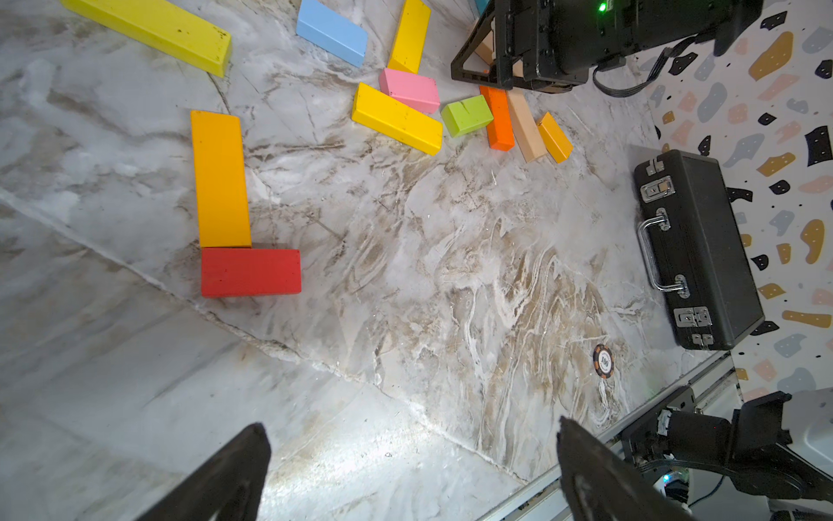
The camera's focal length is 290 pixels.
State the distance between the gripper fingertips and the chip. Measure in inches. About 15.4 inches straight-line.
